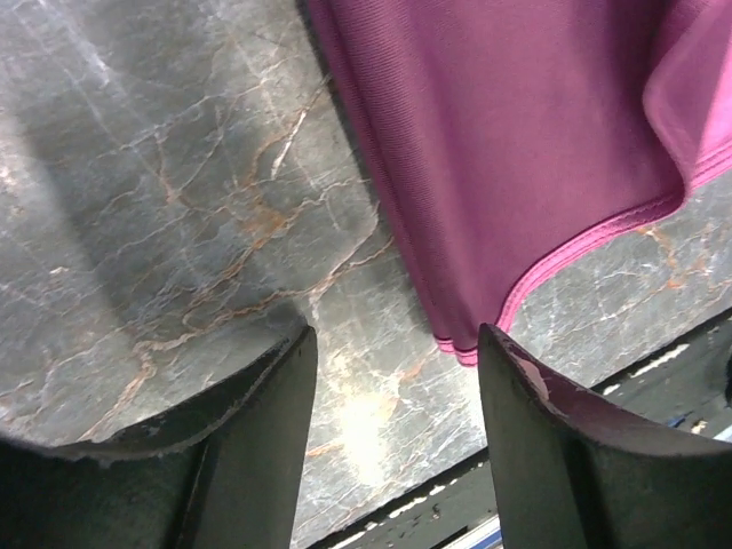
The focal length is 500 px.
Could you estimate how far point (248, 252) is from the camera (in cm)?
13.5

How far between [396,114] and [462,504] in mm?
189

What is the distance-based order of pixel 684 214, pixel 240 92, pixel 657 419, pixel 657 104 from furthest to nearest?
pixel 657 419 → pixel 684 214 → pixel 657 104 → pixel 240 92

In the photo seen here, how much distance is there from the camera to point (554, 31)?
5.70 inches

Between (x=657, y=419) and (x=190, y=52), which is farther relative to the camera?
(x=657, y=419)

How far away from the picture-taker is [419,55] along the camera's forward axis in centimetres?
12.3

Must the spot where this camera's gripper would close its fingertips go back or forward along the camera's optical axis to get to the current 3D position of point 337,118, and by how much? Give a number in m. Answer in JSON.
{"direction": "back", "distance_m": 0.019}

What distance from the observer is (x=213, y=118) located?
118 millimetres

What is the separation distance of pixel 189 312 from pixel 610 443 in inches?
4.26

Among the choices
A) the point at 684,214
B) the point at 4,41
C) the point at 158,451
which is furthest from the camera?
the point at 684,214

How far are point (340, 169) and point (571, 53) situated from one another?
3.30 inches

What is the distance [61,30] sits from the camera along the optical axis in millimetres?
100

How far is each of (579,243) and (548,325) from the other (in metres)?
0.04

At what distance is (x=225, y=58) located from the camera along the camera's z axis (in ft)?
0.37

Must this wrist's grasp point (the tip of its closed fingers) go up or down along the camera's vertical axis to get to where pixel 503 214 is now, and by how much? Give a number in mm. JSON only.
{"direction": "up", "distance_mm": 39}

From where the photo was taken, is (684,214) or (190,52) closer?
(190,52)

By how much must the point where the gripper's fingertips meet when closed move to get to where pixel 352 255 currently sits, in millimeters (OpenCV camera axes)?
(-13, -25, 1)

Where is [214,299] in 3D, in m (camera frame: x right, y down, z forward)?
(-0.041, 0.007, 0.137)

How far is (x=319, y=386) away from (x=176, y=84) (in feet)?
0.32

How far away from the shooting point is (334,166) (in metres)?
0.14

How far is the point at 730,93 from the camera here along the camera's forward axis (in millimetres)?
190

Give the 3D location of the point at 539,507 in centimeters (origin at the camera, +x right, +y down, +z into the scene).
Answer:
(2.8, 3.8, 7.9)

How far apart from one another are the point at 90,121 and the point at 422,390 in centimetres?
13.6

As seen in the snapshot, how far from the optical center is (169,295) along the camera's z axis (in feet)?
0.43

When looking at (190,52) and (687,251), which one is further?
(687,251)

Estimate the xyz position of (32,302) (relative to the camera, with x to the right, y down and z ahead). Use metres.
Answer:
(-0.076, 0.006, 0.118)

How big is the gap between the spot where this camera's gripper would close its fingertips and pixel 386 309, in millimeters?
17
